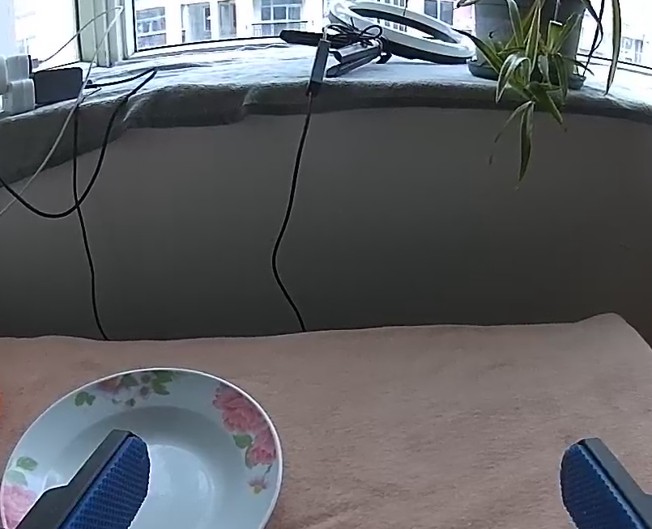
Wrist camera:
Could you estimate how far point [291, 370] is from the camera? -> Approximately 0.381 m.
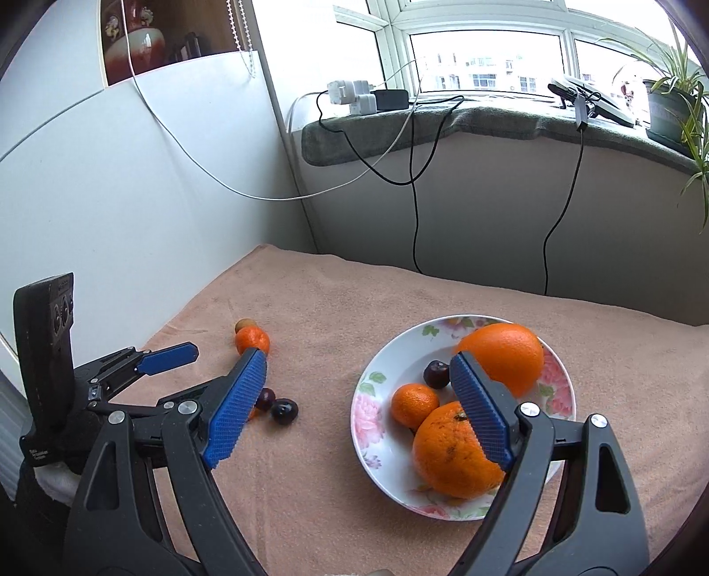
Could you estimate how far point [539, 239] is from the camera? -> Approximately 0.352 m.
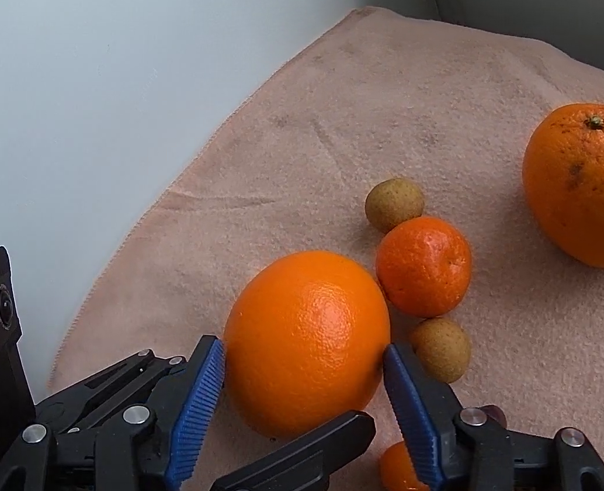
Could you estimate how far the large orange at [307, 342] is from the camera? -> Approximately 0.109 m.
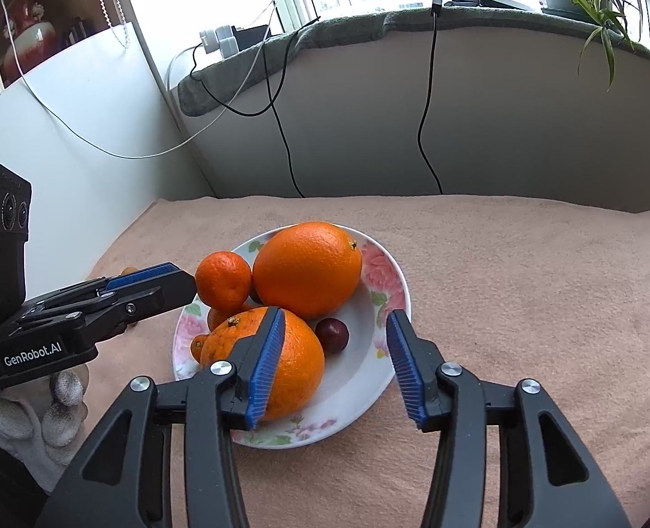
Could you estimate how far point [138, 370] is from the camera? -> Approximately 0.220 m.
